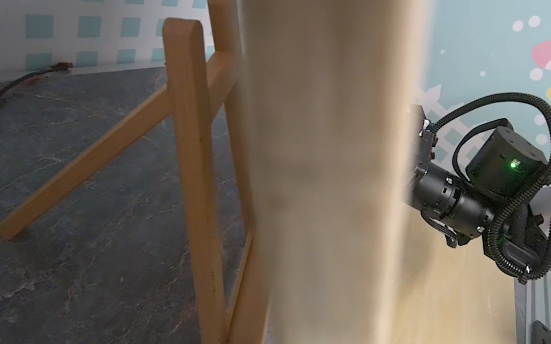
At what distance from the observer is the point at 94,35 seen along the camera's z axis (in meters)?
0.536

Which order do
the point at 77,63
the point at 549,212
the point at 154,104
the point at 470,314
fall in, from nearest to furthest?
the point at 154,104 < the point at 549,212 < the point at 470,314 < the point at 77,63

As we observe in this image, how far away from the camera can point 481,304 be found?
19.72 inches

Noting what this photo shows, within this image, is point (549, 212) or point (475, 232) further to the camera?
point (475, 232)

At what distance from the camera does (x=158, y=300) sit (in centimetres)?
34.1

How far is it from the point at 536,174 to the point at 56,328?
1.460 feet

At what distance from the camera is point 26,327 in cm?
29.3

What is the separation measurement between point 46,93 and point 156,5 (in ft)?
0.695

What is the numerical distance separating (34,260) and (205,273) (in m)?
0.184

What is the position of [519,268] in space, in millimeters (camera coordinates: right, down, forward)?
(269, 100, 351)

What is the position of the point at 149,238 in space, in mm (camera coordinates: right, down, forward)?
(-123, 62, 380)

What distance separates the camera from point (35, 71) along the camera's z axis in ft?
1.524

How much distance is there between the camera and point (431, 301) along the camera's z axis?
463 mm

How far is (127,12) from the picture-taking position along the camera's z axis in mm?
550

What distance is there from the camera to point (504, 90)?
2.054 feet

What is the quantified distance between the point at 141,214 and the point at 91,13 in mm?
286

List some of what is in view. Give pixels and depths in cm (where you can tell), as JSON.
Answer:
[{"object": "brown wooden easel", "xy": [202, 194], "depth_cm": 20.4}, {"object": "board", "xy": [328, 139]}]

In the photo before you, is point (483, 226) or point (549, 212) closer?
point (549, 212)
